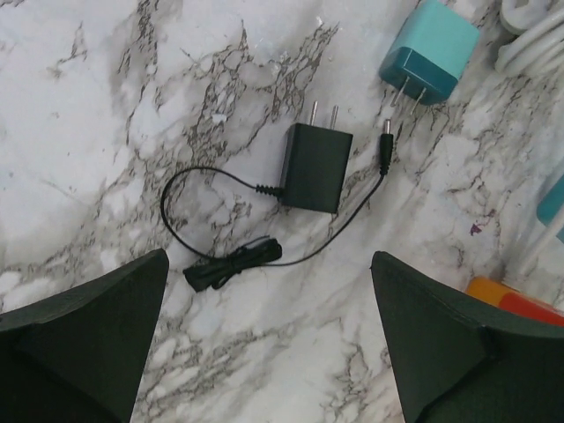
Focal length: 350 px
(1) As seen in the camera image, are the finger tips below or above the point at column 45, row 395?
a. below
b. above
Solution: b. above
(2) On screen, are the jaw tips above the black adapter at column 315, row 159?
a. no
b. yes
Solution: a. no
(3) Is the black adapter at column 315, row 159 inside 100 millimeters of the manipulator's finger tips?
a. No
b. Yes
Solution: b. Yes
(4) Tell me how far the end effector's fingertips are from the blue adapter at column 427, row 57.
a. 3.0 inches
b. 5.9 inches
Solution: b. 5.9 inches
